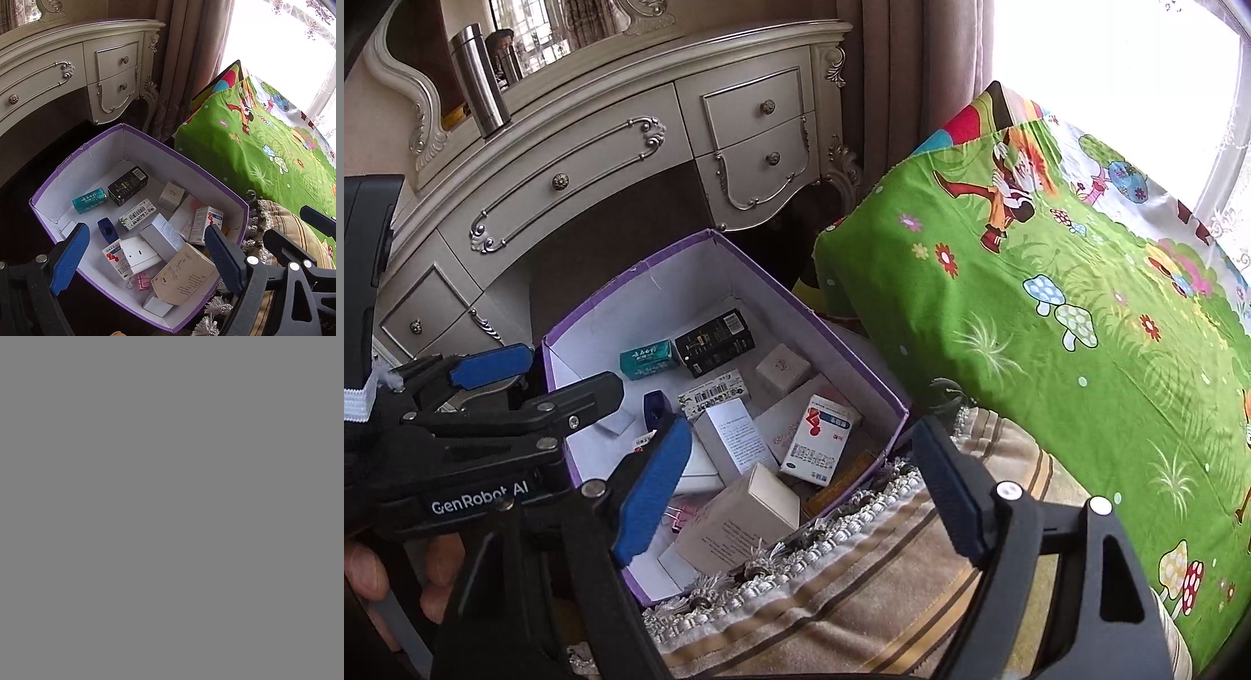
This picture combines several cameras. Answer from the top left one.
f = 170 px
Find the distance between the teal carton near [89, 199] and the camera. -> About 295 millimeters.
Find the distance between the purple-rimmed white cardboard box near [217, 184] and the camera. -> About 284 millimeters.
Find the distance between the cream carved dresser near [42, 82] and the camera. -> About 290 millimeters.
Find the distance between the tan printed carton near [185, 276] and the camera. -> About 205 millimeters.
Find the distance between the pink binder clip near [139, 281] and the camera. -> About 243 millimeters.
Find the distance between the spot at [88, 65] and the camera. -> About 372 millimeters.
